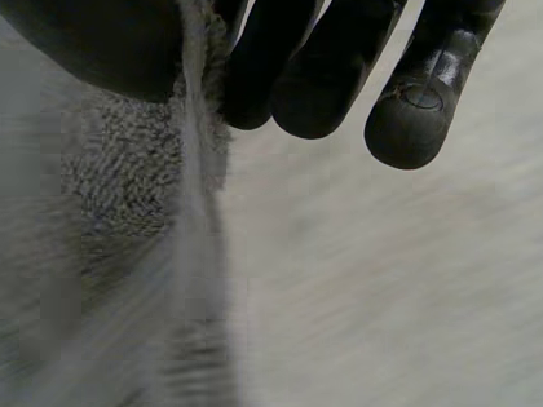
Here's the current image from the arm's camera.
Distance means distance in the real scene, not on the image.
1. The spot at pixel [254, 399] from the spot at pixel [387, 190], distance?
Around 27.2 centimeters, point to point.
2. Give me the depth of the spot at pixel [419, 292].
Maybe 56.9 centimeters.
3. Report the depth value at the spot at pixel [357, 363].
About 56.7 centimeters from the camera.
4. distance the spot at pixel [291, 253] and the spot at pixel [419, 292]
Around 14.4 centimeters, point to point.
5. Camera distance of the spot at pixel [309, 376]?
It's about 56.5 centimeters away.
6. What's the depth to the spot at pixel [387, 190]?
About 57.5 centimeters from the camera.
